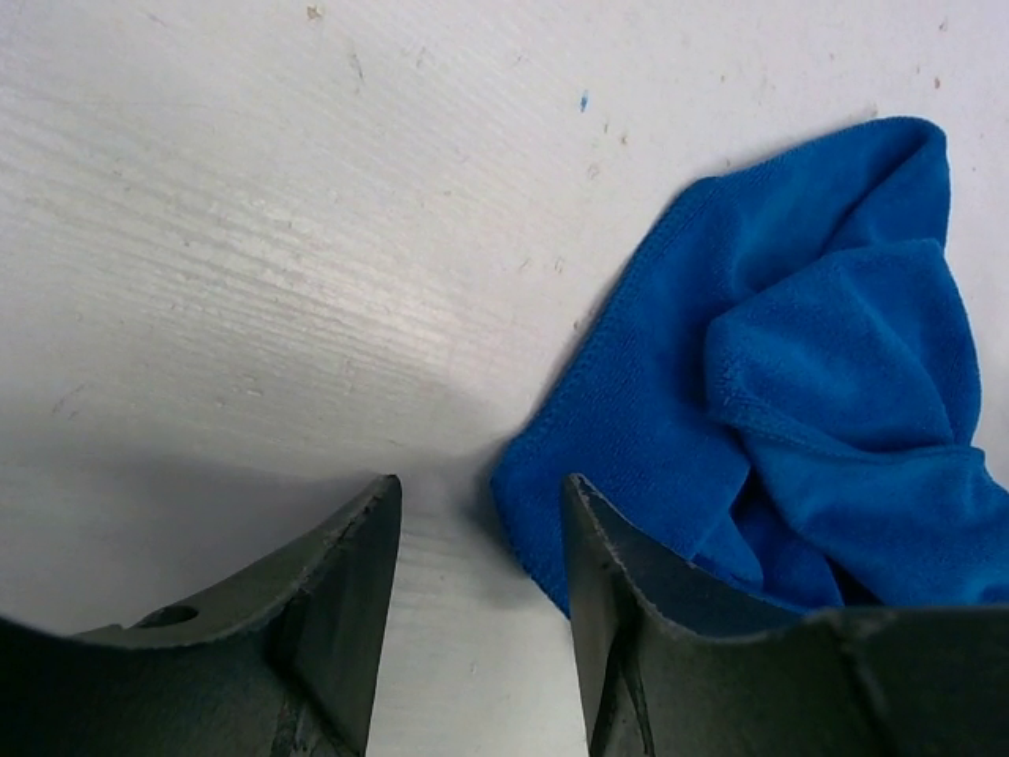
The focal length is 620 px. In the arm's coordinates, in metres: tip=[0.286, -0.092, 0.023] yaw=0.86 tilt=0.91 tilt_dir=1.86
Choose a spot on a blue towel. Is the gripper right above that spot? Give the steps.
Blue towel: pixel (820, 410)
Going straight down, the gripper lands at: (447, 470)
Offset right in the image ≈ 0.107 m
Offset up in the image ≈ 0.012 m
Image right, in the arm's axes = (cos(yaw), sin(yaw)) = (cos(0.86), sin(0.86)) = (0.652, 0.758)
Image up, in the arm's axes = (-sin(yaw), cos(yaw)) = (-0.758, 0.652)
Move = offset right × image right + offset up × image up = 0.107 × (0.652, 0.758) + 0.012 × (-0.758, 0.652) = (0.061, 0.089) m
New position = tip + move = (0.286, -0.092) + (0.061, 0.089) = (0.347, -0.003) m
Distance to move = √(0.061² + 0.089²) = 0.108 m
Lined up (within 0.02 m)? 0.108 ≥ 0.02, so no
